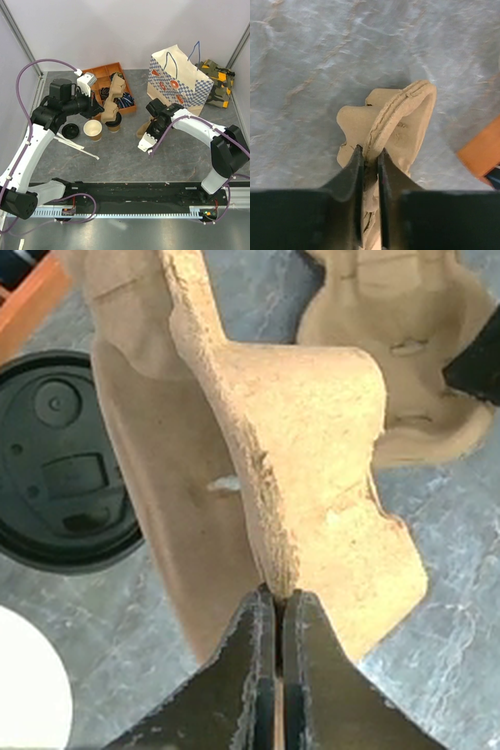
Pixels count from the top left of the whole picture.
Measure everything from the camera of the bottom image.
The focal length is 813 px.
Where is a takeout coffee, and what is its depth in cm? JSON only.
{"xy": [48, 453], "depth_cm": 31.0}
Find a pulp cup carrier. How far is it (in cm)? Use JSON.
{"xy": [166, 259], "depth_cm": 14.2}
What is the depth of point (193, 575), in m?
0.175
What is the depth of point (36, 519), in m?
0.302
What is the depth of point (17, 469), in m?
0.306
